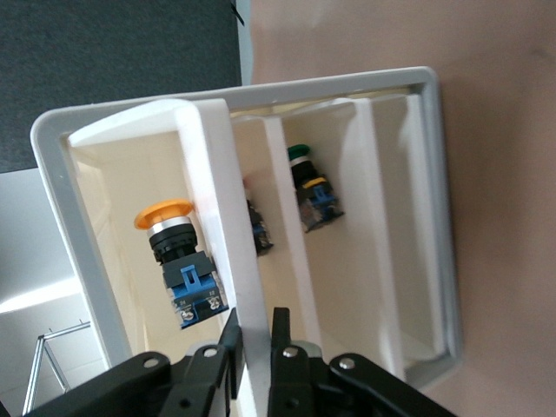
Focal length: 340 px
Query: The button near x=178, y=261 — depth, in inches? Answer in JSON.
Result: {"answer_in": 7.7}
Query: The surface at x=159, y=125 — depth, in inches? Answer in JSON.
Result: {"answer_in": 6.9}
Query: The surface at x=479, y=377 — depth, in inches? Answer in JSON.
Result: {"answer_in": 12.4}
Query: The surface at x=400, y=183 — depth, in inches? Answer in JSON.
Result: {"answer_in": 12.3}
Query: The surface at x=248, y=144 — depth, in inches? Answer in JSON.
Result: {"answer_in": 10.2}
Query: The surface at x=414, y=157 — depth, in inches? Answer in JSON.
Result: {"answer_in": 11.6}
